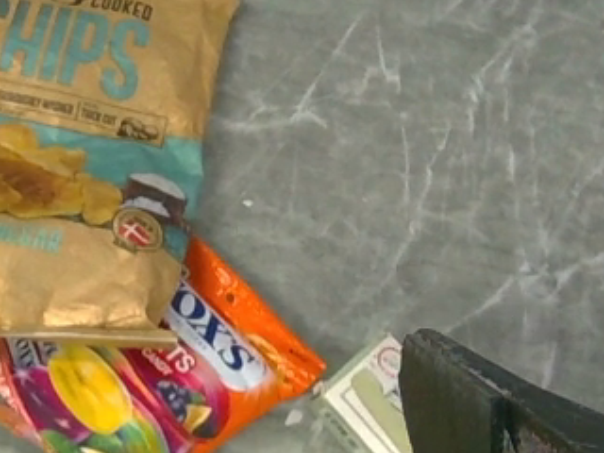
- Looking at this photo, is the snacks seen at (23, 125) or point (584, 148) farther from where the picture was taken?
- point (584, 148)
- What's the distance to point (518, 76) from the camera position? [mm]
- around 546mm
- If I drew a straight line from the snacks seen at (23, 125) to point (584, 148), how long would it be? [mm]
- around 372mm
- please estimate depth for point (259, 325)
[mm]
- around 415mm
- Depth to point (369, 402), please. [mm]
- around 397mm
